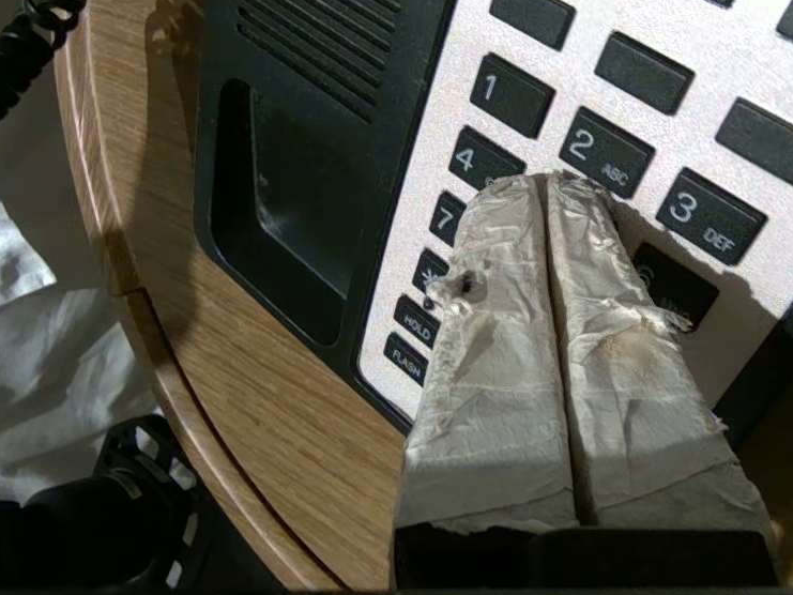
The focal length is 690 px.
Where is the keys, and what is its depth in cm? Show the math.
Pixel: (607, 148)
Opposite edges: (568, 133), (642, 175)
Span in the image = √((642 − 568)² + (175 − 133)²) = 85 px
Physical span ≈ 1.4 cm
Depth = focal length × physical span / span in the image = 690 × 1.4 / 85 = 11.4 cm
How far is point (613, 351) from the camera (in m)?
0.083
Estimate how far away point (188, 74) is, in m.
0.227
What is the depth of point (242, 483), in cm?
27.0
